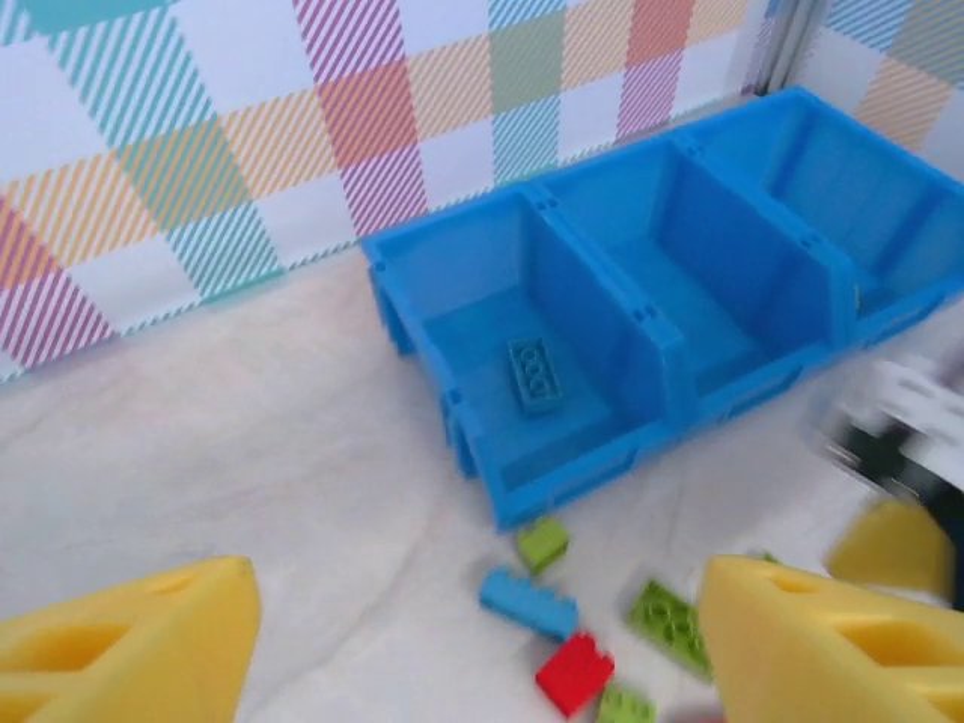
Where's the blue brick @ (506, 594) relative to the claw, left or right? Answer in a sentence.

The blue brick @ (506, 594) lies to the gripper's right.

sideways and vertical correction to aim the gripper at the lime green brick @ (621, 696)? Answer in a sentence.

The planar move that aligns the end effector with the lime green brick @ (621, 696) is 8.9 centimeters to the right and 26.3 centimeters down.

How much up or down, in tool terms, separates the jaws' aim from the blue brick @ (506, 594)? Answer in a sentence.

Measured in the wrist cam image, the blue brick @ (506, 594)'s vertical distance from the end effector's aim line is 23.0 centimeters down.

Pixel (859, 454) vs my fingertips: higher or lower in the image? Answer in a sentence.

In the image, pixel (859, 454) appears higher than the fingertips.

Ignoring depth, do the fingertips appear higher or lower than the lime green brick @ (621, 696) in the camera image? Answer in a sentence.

In the camera image, the fingertips appear higher than the lime green brick @ (621, 696).

